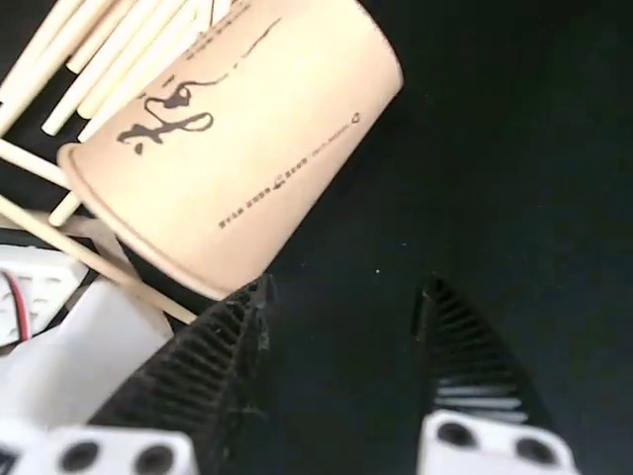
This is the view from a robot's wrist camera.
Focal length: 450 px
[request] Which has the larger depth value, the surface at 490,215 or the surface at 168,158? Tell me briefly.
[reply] The farther one is the surface at 490,215.
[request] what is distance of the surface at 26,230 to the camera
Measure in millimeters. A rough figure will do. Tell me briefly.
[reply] Around 171 mm.
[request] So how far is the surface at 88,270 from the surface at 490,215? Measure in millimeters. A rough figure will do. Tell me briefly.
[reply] Around 173 mm.
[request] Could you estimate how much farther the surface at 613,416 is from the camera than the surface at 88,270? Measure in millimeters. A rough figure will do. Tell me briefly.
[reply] by 97 mm
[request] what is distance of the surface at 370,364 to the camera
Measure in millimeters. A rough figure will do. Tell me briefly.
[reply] 226 mm or so.
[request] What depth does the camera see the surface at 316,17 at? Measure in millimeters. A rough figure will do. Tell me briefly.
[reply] Looks like 112 mm.
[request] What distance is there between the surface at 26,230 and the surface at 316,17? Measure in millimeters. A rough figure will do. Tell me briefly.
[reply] I get 135 mm.
